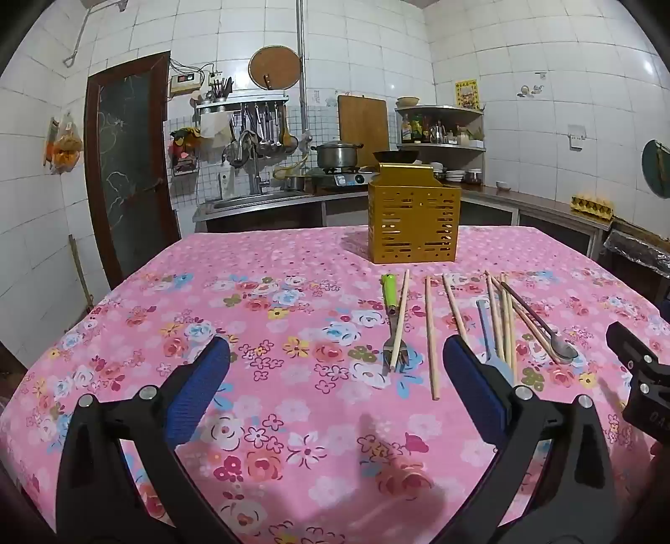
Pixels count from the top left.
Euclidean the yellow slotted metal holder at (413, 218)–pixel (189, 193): 1.52m
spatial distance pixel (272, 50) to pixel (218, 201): 1.13m
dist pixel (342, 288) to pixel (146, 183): 1.63m
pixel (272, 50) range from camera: 1.26m
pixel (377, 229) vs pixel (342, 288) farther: pixel (377, 229)
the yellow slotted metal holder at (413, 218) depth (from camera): 0.40m
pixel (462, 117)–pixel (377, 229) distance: 2.01m
